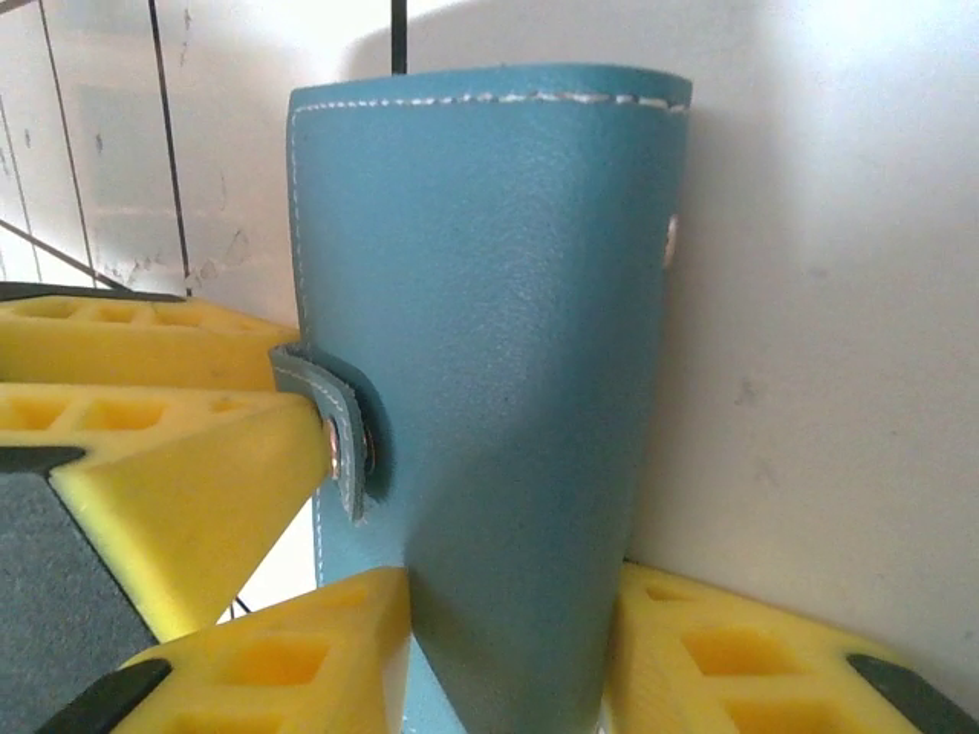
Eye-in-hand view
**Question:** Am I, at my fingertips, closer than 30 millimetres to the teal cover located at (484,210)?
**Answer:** No.

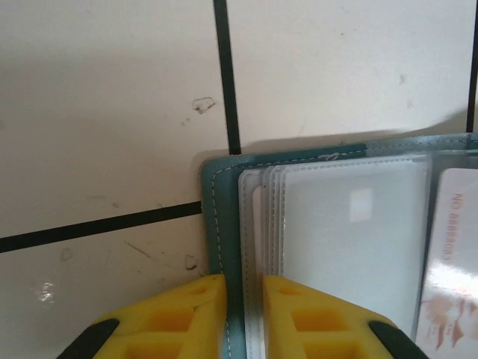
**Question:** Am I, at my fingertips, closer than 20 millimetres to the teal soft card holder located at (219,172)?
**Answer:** No.

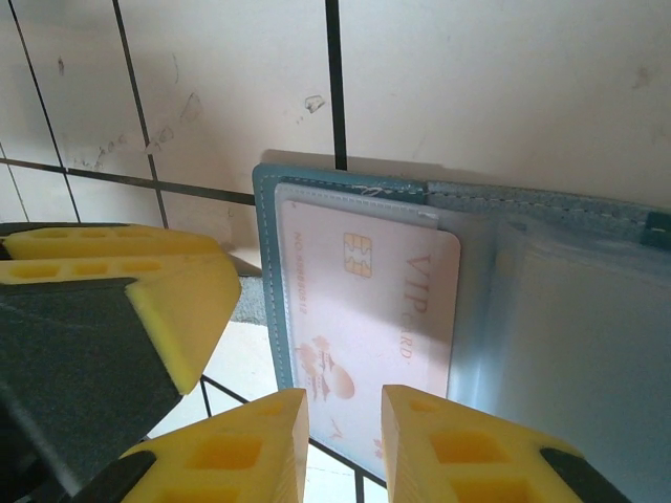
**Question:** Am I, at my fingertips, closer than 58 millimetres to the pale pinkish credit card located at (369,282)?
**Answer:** Yes.

